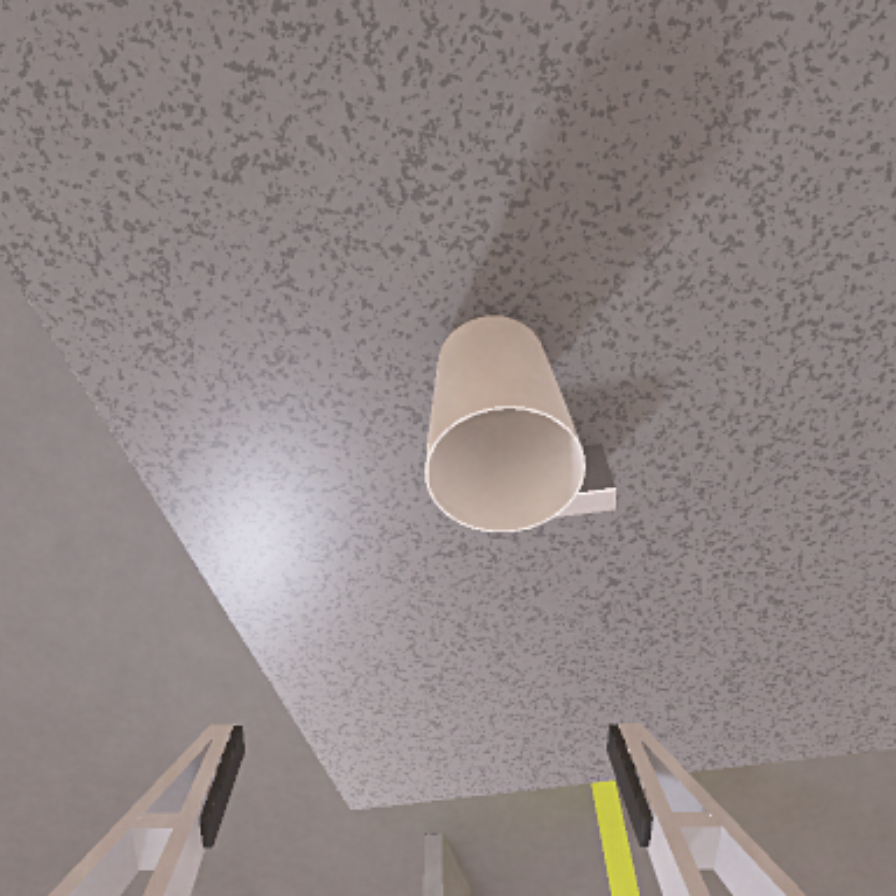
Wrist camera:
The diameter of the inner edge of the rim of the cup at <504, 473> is 70 millimetres.
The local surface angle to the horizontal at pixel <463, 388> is 87°.
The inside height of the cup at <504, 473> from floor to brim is 91 millimetres.
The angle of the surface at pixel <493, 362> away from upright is 3°.
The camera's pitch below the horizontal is 54°.
